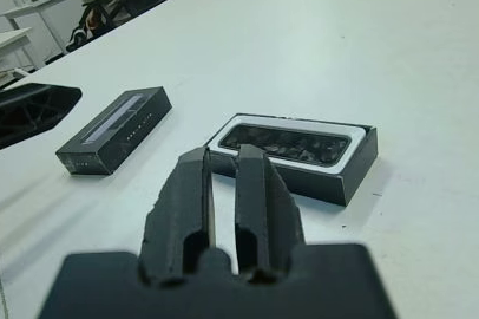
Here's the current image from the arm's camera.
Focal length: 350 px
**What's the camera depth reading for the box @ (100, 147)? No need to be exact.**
30 cm

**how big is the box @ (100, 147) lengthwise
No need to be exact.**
12 cm

